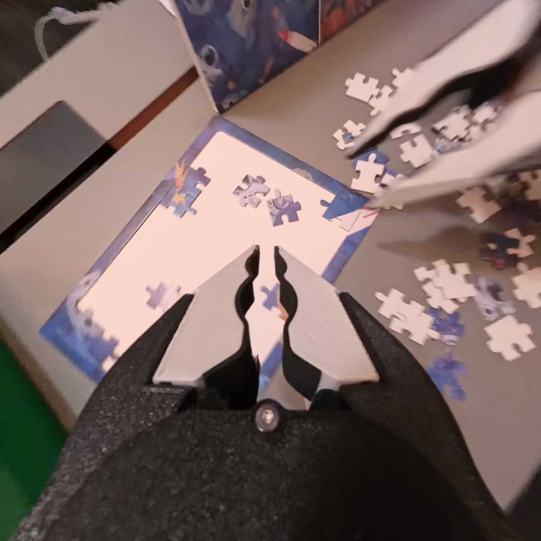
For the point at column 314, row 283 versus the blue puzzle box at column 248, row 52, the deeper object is the blue puzzle box at column 248, row 52.
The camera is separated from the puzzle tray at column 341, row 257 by 225 mm.
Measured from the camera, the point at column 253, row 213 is 239 mm away.
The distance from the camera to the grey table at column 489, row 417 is 190 mm.
